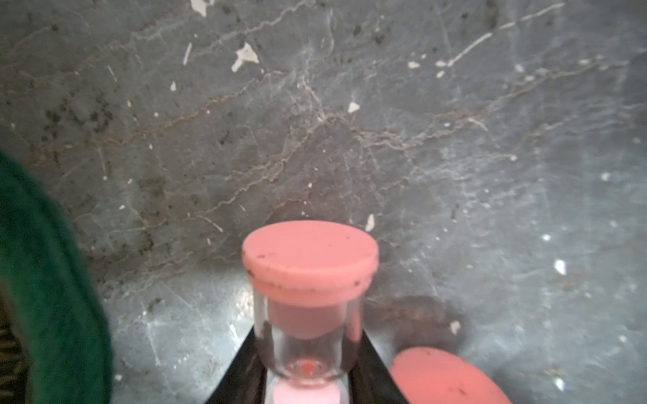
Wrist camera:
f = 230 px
1. Give me the depth of the surface at x=379, y=253. Roughly is fine. Say it as you would aloud.
Ten centimetres
2. Find the depth of the surface at x=508, y=124. Roughly is fine. Say it as you would aloud.
Nine centimetres
3. Give me the direct distance from the surface at x=353, y=46 to the surface at x=455, y=93. Roughly is fine. Say it as you would aloud.
Four centimetres
4. Depth reading at the surface at x=539, y=43? Roughly is fine. Say it as you would aloud.
Eight centimetres
5. How big is the depth gap between the surface at x=119, y=330 and the surface at x=455, y=93? Roughly is fine. Say it as you would aloud.
Two centimetres
6. Say the depth of the surface at x=353, y=46. Roughly is fine. Say it as you would aloud.
Nine centimetres
7. Tell me the distance between the camera and the surface at x=243, y=137. Roughly is fine. Say it as you would aloud.
Nine centimetres
8. The surface at x=119, y=330 is how far from the surface at x=508, y=124? Roughly is fine. Say it as you would aloud.
Nineteen centimetres
